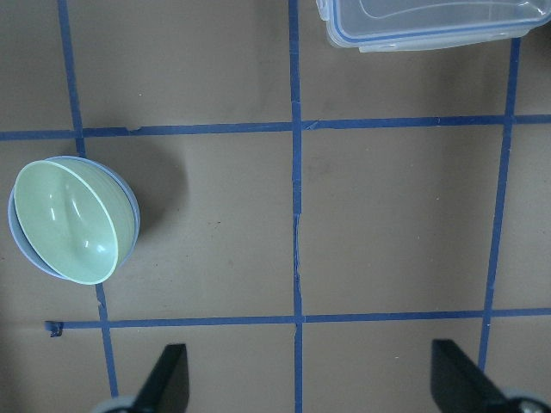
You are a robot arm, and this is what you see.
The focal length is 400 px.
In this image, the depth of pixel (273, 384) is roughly 0.528 m.
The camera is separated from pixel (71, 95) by 0.443 m.
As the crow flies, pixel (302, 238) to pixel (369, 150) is 0.130 m.
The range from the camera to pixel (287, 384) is 0.528 m.
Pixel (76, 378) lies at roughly 0.527 m from the camera.
